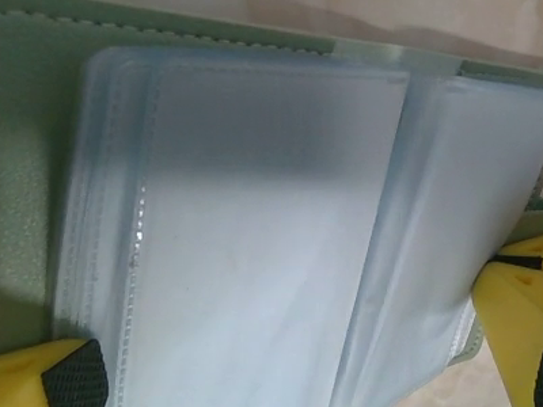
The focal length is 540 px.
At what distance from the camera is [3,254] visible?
3.34 inches

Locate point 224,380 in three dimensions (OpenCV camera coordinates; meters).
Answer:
(-0.009, 0.036, 0.113)

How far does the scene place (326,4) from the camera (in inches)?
3.97

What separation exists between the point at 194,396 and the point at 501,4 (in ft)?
0.387

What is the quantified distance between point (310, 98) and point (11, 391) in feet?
0.208

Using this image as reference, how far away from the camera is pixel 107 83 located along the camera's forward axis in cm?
7.7

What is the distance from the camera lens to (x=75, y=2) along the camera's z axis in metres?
0.076

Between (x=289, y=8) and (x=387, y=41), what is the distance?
0.091 feet

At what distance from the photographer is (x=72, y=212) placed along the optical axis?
8.4 centimetres

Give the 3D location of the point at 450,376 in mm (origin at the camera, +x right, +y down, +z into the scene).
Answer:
(67, 65, 198)

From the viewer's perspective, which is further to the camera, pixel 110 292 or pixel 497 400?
pixel 497 400

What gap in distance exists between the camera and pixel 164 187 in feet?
0.283

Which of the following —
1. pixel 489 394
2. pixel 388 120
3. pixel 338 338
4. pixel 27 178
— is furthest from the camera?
pixel 489 394

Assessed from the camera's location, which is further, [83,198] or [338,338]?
[338,338]

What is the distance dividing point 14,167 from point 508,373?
132mm

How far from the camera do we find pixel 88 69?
0.254 feet

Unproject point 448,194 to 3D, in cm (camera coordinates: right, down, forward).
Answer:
(4.5, -0.2, 13.2)

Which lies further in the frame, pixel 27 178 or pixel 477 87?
pixel 477 87

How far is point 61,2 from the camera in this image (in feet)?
0.246

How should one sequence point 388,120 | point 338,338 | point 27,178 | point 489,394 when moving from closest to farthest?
point 27,178 < point 388,120 < point 338,338 < point 489,394

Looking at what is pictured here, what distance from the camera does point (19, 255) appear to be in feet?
0.282

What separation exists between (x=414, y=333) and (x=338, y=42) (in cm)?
8.7

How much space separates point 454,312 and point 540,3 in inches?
3.68
